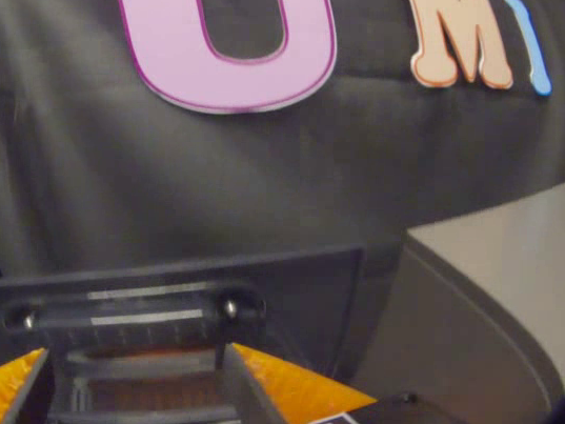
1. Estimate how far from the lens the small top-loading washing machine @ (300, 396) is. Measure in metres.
0.104 metres.
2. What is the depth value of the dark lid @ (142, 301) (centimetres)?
20.7 centimetres.
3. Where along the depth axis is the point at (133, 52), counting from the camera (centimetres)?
36.2 centimetres.
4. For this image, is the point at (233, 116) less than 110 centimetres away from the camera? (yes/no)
Yes.
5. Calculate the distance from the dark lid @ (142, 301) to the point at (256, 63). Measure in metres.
0.351 metres.
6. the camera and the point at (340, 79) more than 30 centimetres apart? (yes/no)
Yes.
